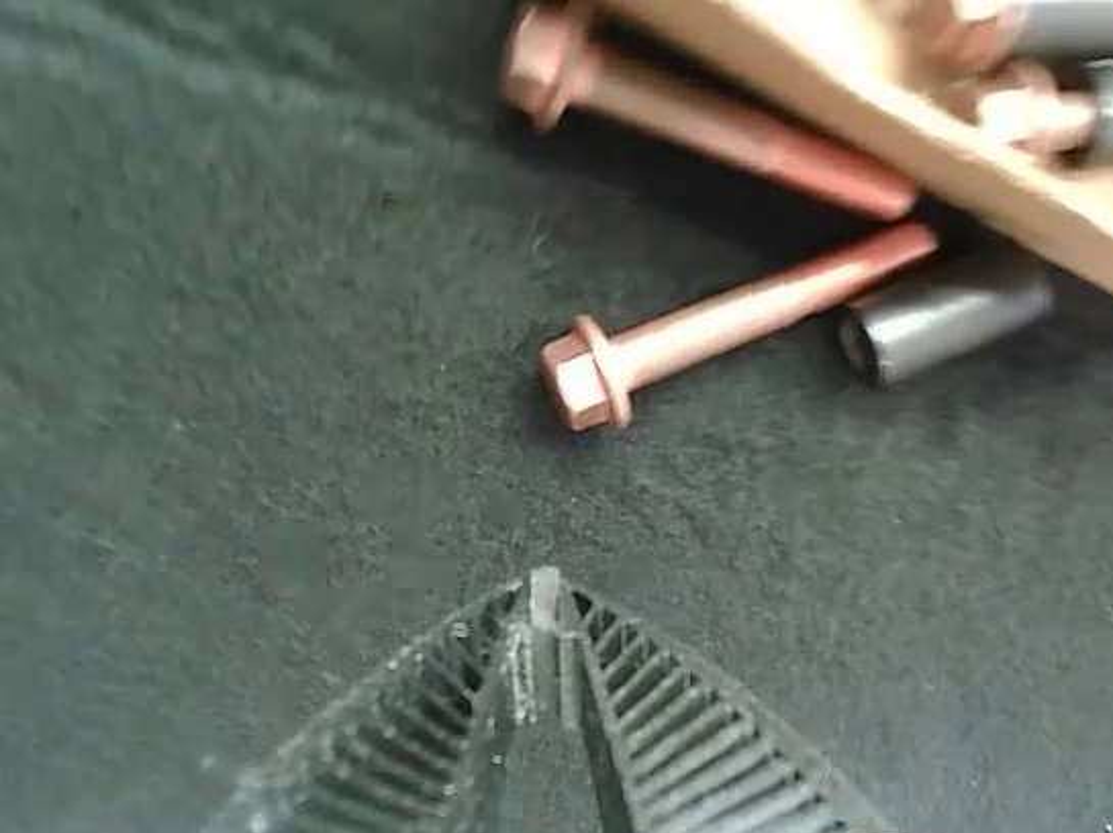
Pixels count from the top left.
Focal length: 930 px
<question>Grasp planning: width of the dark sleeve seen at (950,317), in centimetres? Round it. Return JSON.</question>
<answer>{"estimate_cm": 2}</answer>
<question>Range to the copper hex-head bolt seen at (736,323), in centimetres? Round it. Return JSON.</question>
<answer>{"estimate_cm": 16}</answer>
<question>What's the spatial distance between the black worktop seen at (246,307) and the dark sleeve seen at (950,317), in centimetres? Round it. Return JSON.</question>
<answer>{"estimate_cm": 12}</answer>
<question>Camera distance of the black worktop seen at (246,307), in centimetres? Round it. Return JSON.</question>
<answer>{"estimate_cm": 15}</answer>
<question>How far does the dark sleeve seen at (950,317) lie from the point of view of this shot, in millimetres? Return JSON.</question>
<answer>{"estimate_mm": 172}</answer>
